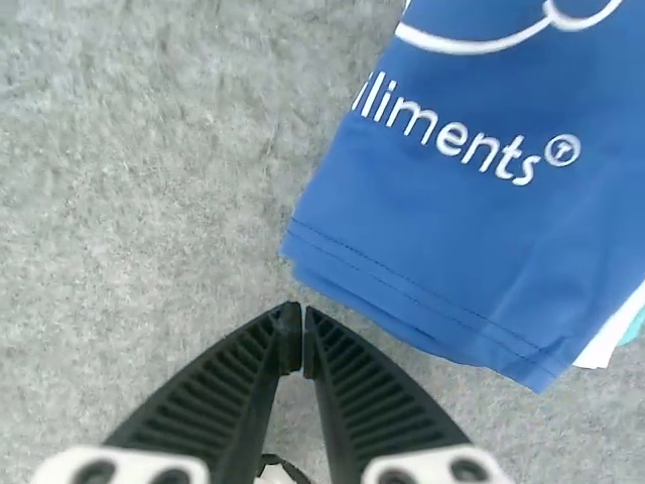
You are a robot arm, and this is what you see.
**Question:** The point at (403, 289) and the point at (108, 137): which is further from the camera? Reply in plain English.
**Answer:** It would be the point at (108, 137).

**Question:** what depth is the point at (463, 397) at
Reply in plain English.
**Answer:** Roughly 275 mm from the viewpoint.

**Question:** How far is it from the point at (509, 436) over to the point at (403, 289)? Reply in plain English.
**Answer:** I get 152 mm.

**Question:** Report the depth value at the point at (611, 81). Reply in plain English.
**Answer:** It's about 174 mm away.

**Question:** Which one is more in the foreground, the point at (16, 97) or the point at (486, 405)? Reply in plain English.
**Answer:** Closer: the point at (16, 97)

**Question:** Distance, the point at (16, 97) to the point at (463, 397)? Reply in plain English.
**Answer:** The distance is about 292 mm.

